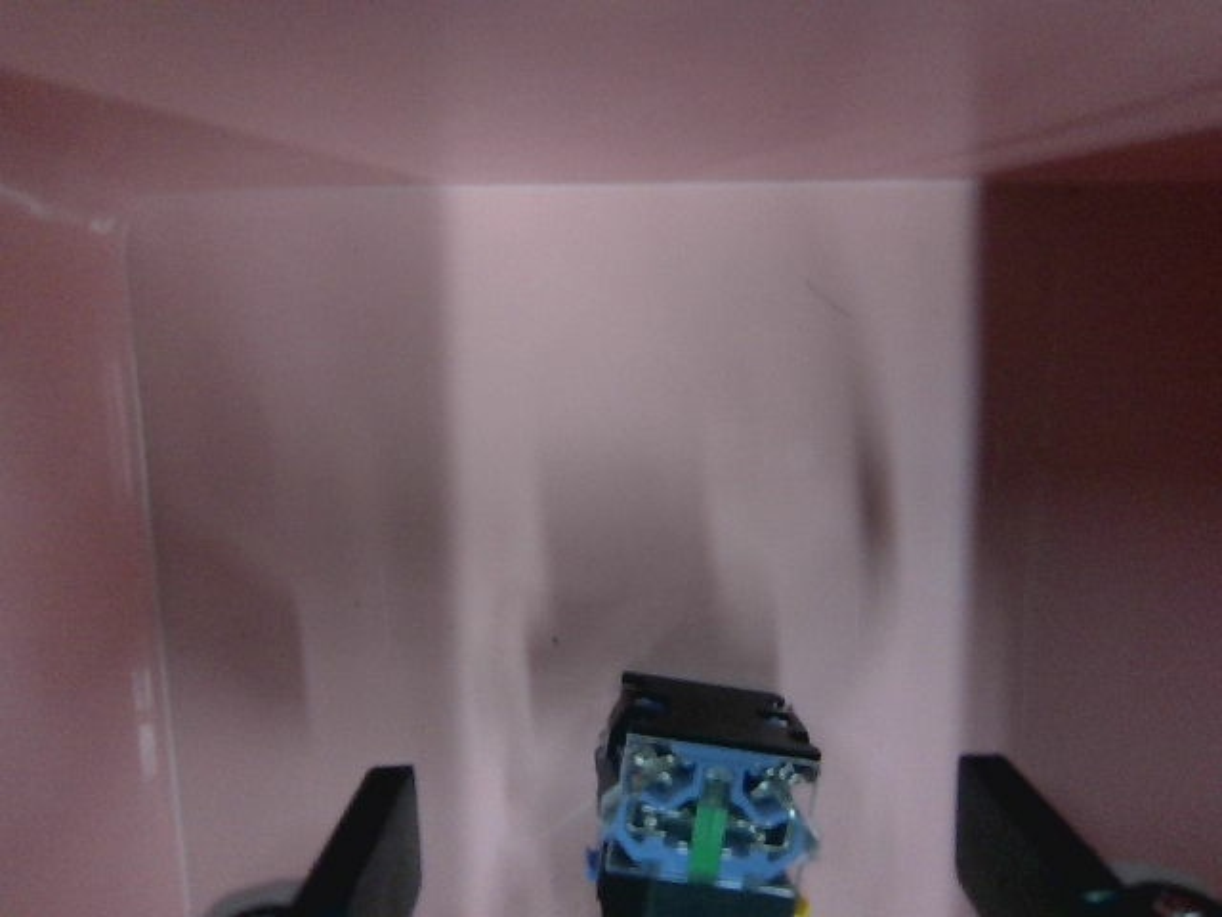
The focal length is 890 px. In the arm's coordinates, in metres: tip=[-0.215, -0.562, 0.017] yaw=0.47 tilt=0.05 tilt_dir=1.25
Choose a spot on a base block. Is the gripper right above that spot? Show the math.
Base block: pixel (707, 805)
Where the gripper would land: (680, 778)
Offset right in the picture ~ 0.004 m
Offset up in the picture ~ 0.000 m
Picture right, in the arm's axes = (cos(yaw), sin(yaw)) = (cos(0.47), sin(0.47)) = (0.892, 0.453)
Picture up, in the arm's axes = (-sin(yaw), cos(yaw)) = (-0.453, 0.892)
Move = offset right * picture right + offset up * picture up = 0.004 * (0.892, 0.453) + 0.000 * (-0.453, 0.892) = (0.004, 0.002) m
Goal = tip + move = (-0.215, -0.562) + (0.004, 0.002) = (-0.211, -0.560) m
Distance to move = sqrt(0.004**2 + 0.002**2) = 0.004 m
Lined up (within 0.02 m)? 0.004 < 0.02, so yes
